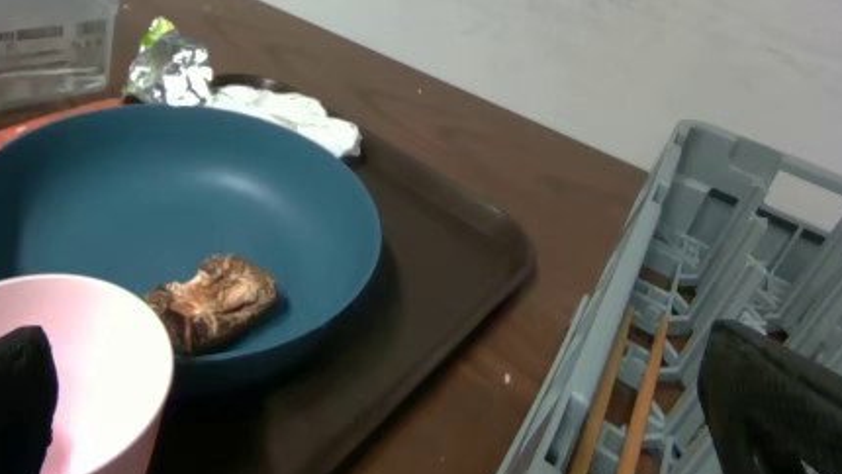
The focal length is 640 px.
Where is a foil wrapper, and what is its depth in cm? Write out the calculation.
Position in the image: (169, 73)
Edge pixels: (138, 52), (211, 86)
Apparent size = √((211 − 138)² + (86 − 52)²) = 81 px
Physical size ≈ 5.7 cm
Distance = focal length × physical size ÷ apparent size = 640 × 5.7 ÷ 81 = 45.0 cm
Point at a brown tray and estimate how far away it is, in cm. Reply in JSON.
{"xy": [251, 445], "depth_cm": 26.6}
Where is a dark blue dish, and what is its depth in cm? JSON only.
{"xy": [138, 189], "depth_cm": 38.2}
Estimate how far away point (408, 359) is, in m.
0.329
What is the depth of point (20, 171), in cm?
33.2
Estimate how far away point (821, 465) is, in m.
0.066
